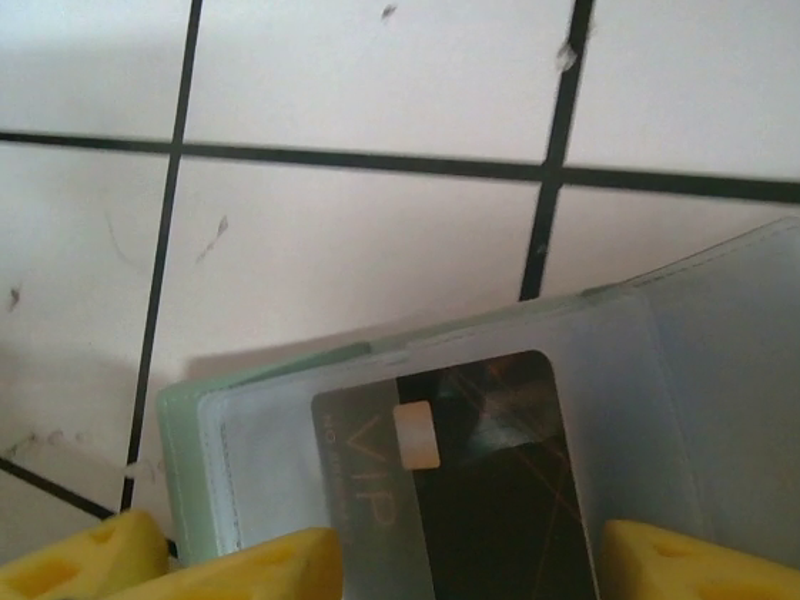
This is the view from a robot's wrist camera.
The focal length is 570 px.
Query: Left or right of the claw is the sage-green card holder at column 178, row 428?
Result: Left.
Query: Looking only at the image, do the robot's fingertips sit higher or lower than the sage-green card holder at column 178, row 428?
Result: Lower.
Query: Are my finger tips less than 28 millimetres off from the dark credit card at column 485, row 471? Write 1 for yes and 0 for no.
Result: 1
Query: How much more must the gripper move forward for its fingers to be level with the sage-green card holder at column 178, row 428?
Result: 45 millimetres.
